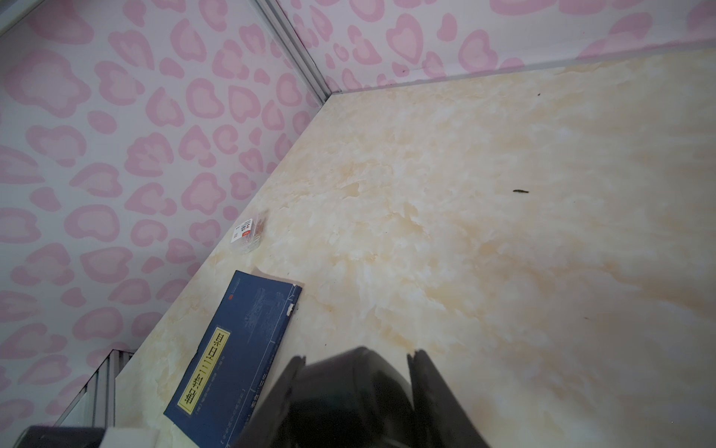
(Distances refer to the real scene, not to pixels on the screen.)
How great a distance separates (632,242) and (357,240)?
24.7cm

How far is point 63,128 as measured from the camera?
1.346 ft

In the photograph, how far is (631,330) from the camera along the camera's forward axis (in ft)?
0.528

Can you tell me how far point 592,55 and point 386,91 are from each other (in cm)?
29.6

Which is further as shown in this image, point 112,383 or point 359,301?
point 112,383

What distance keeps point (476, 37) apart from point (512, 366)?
398mm

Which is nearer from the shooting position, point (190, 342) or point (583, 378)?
point (583, 378)

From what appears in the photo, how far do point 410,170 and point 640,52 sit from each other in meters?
0.260

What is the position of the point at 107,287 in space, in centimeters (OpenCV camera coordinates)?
(-49.4, 11.7, 49.7)

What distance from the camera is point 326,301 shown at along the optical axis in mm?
301

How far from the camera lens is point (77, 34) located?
395 millimetres

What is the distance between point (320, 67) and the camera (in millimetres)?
619

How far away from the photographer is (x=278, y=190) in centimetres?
50.7

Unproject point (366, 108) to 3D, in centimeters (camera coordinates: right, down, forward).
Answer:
(2.0, -21.3, 49.2)

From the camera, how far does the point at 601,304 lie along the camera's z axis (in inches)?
6.88

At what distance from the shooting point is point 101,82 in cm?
42.4

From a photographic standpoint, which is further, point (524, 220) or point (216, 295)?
point (216, 295)

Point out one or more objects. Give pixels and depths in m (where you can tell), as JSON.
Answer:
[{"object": "blue booklet", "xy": [236, 349], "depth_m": 0.321}, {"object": "small clear labelled box", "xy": [247, 231]}]
